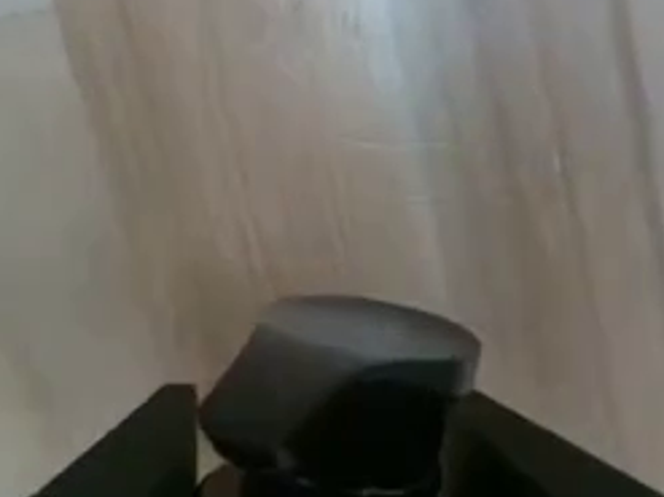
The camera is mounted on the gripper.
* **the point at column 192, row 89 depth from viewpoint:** 126 mm.
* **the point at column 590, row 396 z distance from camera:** 147 mm.
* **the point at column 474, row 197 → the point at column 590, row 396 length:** 39 mm.
